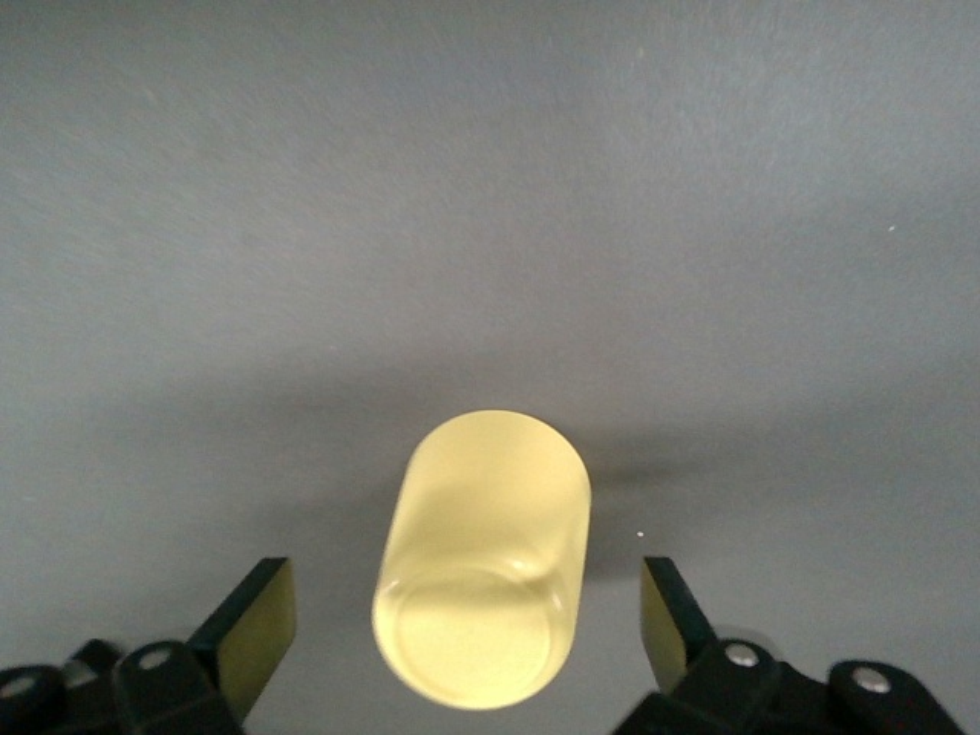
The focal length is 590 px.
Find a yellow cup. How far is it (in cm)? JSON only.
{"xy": [475, 613], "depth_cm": 16.2}
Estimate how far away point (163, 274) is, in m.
0.230
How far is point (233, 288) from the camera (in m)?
0.230
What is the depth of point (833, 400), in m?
0.229
